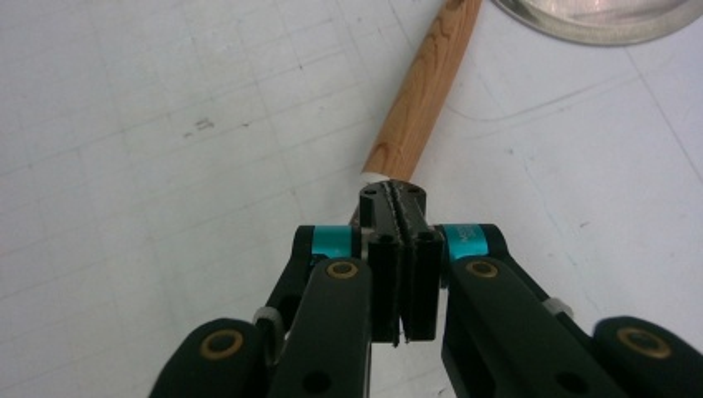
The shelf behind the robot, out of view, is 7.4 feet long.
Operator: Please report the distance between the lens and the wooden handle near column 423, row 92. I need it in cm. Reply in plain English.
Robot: From the lens, the wooden handle near column 423, row 92 is about 15 centimetres away.
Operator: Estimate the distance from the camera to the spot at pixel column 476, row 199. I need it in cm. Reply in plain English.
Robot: The z-distance from the camera to the spot at pixel column 476, row 199 is 16 centimetres.
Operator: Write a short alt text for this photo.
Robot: Robot gripper over a wood-handled tool
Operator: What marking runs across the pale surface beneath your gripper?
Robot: Faint grid lines
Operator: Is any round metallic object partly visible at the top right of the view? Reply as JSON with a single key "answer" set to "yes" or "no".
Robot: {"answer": "yes"}
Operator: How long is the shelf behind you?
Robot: 7.4 feet
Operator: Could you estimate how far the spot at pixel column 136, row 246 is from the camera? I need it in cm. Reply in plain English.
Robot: The z-distance from the camera to the spot at pixel column 136, row 246 is 16 centimetres.
